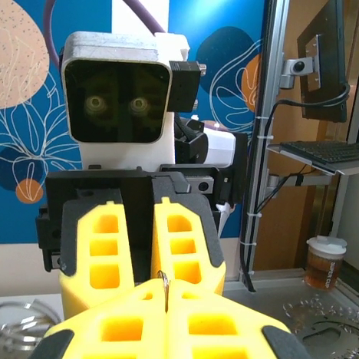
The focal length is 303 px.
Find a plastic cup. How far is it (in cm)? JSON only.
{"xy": [323, 261], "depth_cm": 79.4}
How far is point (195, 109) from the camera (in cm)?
71.9
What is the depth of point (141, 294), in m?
0.082
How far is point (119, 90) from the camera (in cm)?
12.6
